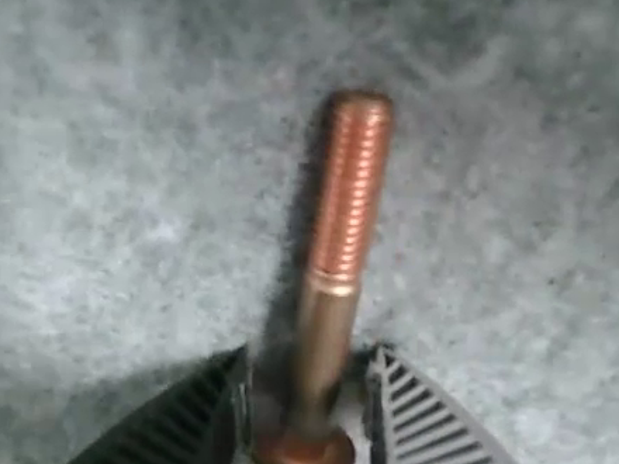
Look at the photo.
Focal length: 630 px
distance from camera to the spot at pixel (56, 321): 10.3 cm.
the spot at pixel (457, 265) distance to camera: 11.0 cm.
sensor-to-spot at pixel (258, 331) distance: 11.0 cm.
